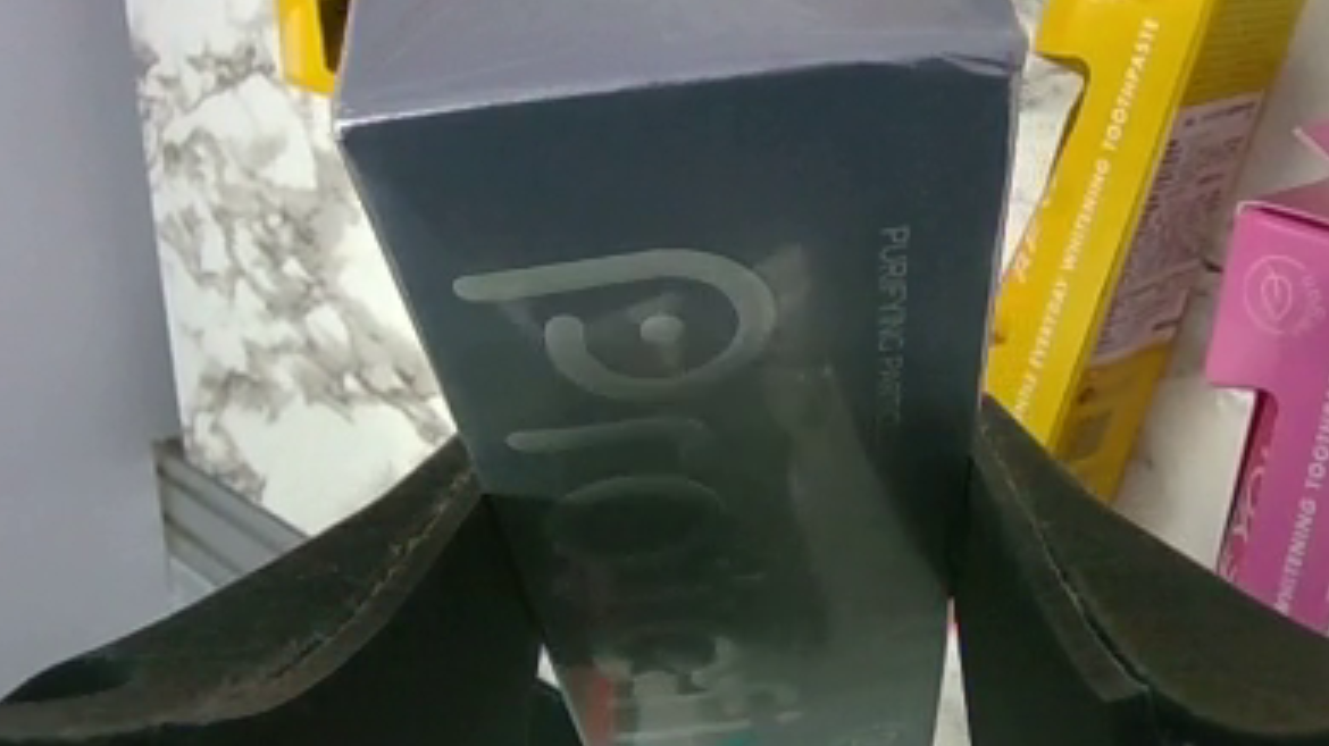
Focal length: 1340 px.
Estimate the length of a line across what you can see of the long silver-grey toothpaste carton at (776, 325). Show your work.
Real size ~ 4.1 cm
Edges: (430, 355), (987, 307)
Size in the image = sqrt((987 - 430)**2 + (355 - 307)**2) = 559 px
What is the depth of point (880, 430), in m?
0.111
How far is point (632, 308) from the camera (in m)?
0.095
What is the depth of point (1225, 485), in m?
0.279
